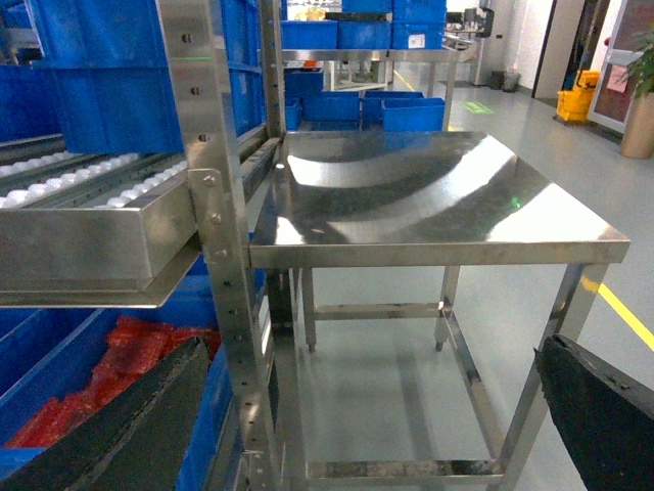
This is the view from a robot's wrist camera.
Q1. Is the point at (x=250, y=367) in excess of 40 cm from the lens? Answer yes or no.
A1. Yes

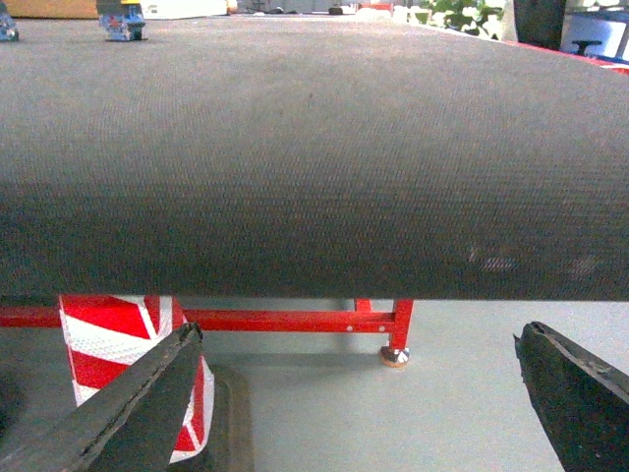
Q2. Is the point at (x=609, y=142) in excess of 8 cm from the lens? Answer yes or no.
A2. Yes

